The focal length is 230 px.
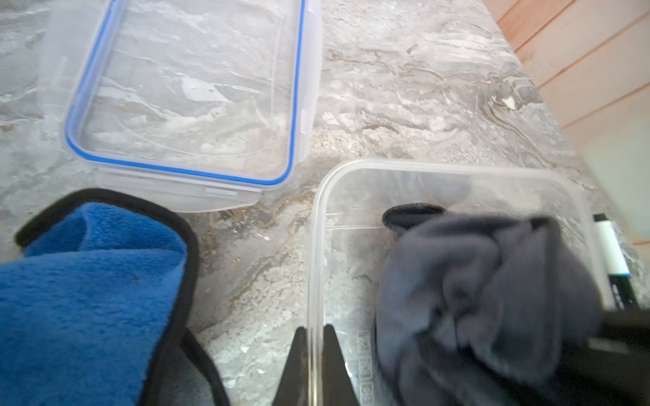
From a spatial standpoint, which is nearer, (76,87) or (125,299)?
(125,299)

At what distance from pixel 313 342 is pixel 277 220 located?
0.341 feet

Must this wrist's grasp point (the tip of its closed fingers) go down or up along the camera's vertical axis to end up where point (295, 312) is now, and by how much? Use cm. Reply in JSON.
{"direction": "down", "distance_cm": 1.9}

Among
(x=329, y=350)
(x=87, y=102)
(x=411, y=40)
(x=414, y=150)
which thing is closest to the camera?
(x=329, y=350)

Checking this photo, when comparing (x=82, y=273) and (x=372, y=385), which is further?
(x=372, y=385)

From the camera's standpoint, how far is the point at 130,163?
0.510 feet

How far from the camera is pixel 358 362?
162 millimetres

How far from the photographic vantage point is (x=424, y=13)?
0.287 m

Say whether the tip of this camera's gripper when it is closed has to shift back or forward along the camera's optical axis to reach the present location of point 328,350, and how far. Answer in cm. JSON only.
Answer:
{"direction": "back", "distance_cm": 1.7}

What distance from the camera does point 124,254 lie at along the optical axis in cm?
11.1

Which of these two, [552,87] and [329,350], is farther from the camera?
[552,87]

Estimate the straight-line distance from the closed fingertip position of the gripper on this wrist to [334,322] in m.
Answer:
0.077

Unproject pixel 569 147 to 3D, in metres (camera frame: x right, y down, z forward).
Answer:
(0.331, -0.076, 0.301)

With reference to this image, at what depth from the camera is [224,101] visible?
18.6 centimetres

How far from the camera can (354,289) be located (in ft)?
0.579

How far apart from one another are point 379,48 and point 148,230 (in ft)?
0.880

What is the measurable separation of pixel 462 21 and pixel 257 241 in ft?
1.236

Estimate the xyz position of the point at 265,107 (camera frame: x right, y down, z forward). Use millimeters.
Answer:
(-46, -80, 195)

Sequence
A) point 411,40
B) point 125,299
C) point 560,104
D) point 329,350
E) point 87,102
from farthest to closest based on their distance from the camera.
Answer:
1. point 560,104
2. point 411,40
3. point 87,102
4. point 125,299
5. point 329,350

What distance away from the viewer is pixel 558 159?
28.7cm

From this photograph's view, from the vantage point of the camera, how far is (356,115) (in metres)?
0.219

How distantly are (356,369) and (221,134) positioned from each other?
0.628 ft

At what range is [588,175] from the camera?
11.62 inches

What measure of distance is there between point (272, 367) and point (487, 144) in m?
0.298

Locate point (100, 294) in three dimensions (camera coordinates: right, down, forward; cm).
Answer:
(-9.4, 3.5, 9.7)

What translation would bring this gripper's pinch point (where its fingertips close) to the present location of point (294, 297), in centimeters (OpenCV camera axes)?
(-1.8, 1.0, 6.8)

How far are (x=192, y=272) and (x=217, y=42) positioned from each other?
186 mm
